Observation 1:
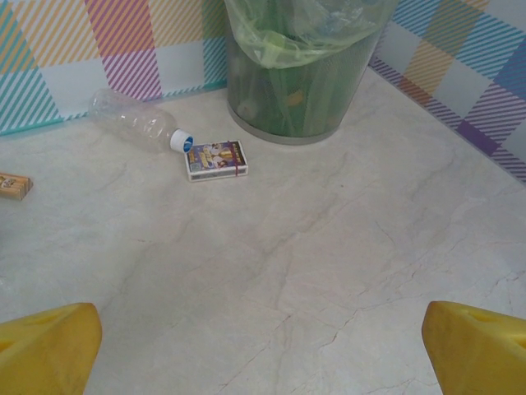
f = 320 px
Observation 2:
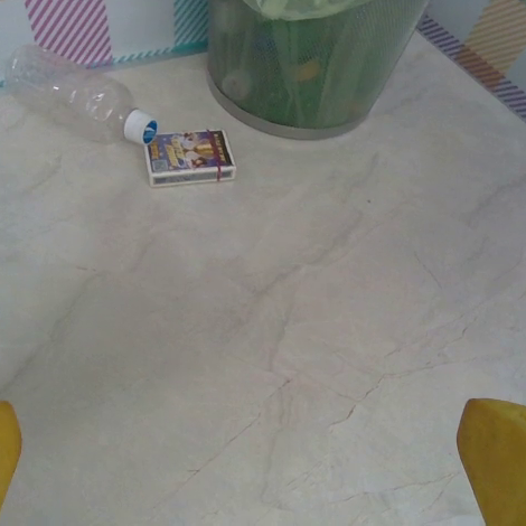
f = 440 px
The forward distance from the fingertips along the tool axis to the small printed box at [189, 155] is 15.0 inches.
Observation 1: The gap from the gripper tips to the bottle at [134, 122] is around 16.9 inches.
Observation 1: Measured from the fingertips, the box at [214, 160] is 15.6 inches away.
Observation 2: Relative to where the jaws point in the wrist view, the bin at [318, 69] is 2.0 inches up.
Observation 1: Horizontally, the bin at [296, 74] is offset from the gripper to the right.
